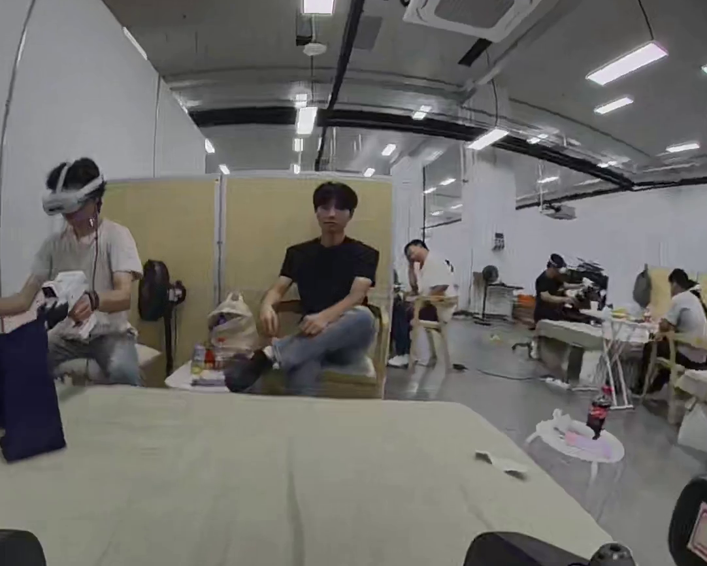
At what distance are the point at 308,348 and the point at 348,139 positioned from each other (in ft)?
22.625

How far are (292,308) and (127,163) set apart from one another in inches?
89.75

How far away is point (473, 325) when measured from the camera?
6819 millimetres

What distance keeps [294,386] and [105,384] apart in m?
0.727

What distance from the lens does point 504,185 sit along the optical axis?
803.8 cm

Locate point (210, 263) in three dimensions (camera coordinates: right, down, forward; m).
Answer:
(-0.800, -0.126, 2.007)

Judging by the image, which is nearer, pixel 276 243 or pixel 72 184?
pixel 72 184

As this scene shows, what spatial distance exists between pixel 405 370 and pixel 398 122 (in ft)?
17.196

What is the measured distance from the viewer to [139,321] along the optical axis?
71.13 inches

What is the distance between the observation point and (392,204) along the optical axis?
6.946ft

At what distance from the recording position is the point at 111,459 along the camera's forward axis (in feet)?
1.887

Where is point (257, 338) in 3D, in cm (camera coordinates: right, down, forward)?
(-50.8, 29.3, 190.4)

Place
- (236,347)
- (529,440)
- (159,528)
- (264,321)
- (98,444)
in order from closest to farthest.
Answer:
(159,528) < (98,444) < (529,440) < (264,321) < (236,347)

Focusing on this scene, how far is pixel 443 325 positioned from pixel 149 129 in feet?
11.457

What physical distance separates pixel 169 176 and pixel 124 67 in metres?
1.737

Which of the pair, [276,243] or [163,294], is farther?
[276,243]

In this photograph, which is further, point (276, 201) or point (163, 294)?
point (276, 201)

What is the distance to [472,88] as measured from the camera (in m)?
6.666

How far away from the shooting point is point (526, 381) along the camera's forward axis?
333.2 centimetres

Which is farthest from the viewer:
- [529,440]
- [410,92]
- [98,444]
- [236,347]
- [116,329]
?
[410,92]

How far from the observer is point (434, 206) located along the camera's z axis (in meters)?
8.029

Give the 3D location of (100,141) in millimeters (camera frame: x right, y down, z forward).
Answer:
(-1806, -1183, 2263)

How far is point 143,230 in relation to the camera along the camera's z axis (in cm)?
189.1
